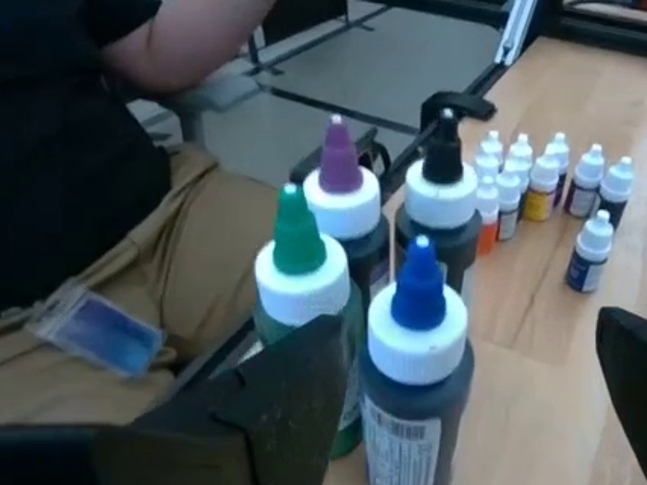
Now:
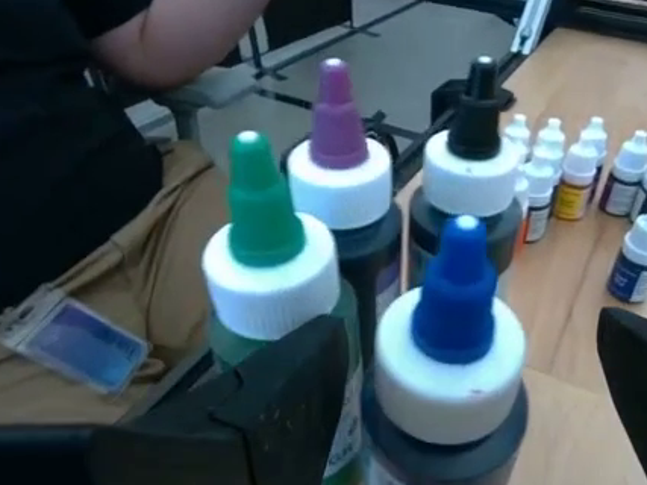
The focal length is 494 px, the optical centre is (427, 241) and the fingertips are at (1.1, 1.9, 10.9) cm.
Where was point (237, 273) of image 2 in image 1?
[278, 279]
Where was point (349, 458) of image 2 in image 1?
[357, 410]
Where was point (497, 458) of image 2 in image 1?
[453, 395]
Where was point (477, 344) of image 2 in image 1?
[434, 318]
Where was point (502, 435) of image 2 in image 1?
[456, 379]
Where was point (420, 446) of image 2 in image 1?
[397, 386]
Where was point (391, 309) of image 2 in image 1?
[379, 296]
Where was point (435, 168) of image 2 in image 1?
[413, 191]
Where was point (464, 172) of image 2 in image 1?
[434, 195]
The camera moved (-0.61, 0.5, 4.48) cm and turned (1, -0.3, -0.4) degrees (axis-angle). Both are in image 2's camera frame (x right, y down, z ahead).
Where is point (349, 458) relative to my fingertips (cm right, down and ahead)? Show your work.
Match in image 1: (357, 410)
Lens distortion: small
With the camera's turn undone = (357, 410) rotated by (-1, 0.3, 0.4) degrees = (358, 419)
Parallax in y = 419 − 458 = -39 px
Pixels from centre = 419 − 241 = 178 px
Depth = (focal length × move down − pixels from centre × move ahead) / parallax = (494 × 0.5 − 178 × 4.48) / (-39) = (247 − 797.44) / (-39) = -550.44 / (-39) = 14.1 cm
Right of the camera = (x − centre x) × depth / focal length = (349 − 427) × 14.1 / 494 = -2.2 cm
Down from the camera = (y − centre y) × depth / focal length = (458 − 241) × 14.1 / 494 = 6.2 cm
Offset = (right, down, depth) − fingertips = (-2.2, 6.2, 14.1) − (1.1, 1.9, 10.9) = (-3.3, 4.3, 3.2) cm
Between the fingers? no
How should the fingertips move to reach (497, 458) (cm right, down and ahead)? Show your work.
Match in image 1: (453, 395)
Lens distortion: small
With the camera's turn undone = (453, 395) rotated by (-1, 0.3, 0.4) degrees = (455, 405)
Parallax in y = 405 − 458 = -53 px
Pixels from centre = 405 − 241 = 164 px
Depth = (focal length × move down − pixels from centre × move ahead) / parallax = (494 × 0.5 − 164 × 4.48) / (-53) = (247 − 734.72) / (-53) = -487.72 / (-53) = 9.2 cm
Right of the camera = (x − centre x) × depth / focal length = (497 − 427) × 9.2 / 494 = 1.3 cm
Down from the camera = (y − centre y) × depth / focal length = (458 − 241) × 9.2 / 494 = 4.0 cm
Offset = (right, down, depth) − fingertips = (1.3, 4.0, 9.2) − (1.1, 1.9, 10.9) = (0.2, 2.1, -1.7) cm
Between the fingers? maybe
